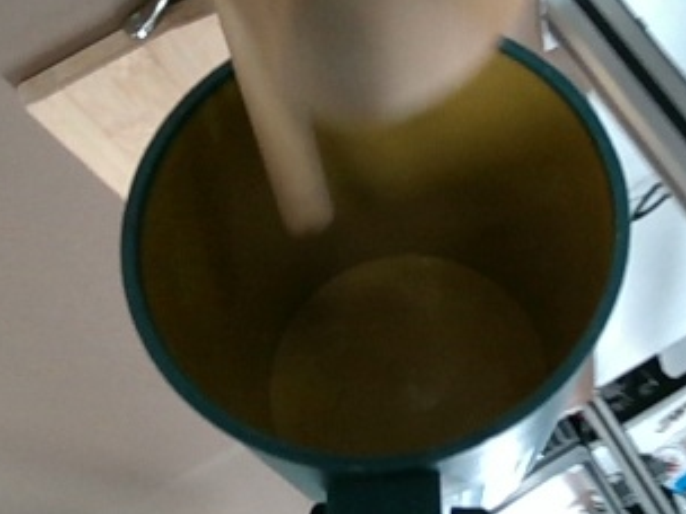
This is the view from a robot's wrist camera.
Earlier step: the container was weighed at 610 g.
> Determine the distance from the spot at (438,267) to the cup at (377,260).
About 15 millimetres apart.
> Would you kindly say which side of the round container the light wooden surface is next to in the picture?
Its upper-left side
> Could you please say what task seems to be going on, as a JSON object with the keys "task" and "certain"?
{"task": "reaching into or over an open cup-like container", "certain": false}
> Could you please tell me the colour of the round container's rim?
The rim is dark green, verging on teal.
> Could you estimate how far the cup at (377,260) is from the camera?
209 millimetres.
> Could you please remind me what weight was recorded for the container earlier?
610 g
